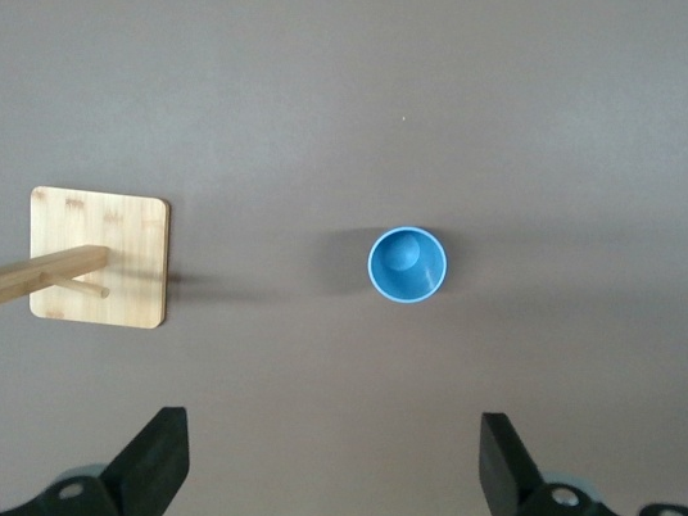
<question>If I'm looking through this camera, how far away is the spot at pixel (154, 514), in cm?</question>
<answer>13.1</answer>
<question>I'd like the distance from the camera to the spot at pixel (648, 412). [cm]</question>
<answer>63.0</answer>
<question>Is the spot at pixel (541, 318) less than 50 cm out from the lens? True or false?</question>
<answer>false</answer>
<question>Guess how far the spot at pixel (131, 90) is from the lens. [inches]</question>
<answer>23.2</answer>
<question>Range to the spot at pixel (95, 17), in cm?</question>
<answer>57.7</answer>
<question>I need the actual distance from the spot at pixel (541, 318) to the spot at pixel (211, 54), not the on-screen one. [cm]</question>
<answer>51.1</answer>
